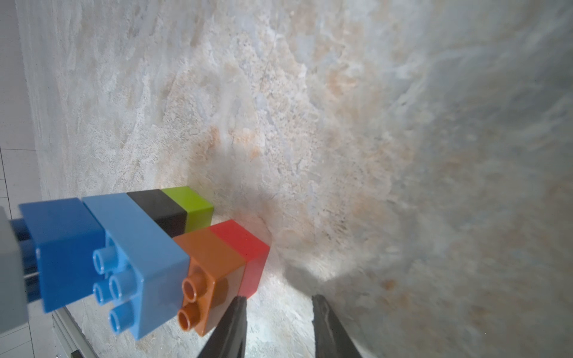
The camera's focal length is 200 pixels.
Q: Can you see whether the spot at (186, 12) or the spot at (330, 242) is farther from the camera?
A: The spot at (186, 12).
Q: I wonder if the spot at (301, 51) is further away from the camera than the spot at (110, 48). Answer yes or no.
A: No.
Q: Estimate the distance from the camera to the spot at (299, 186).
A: About 4 inches.
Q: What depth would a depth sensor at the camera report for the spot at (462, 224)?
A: About 3 inches.
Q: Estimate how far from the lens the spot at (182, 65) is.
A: About 6 inches.
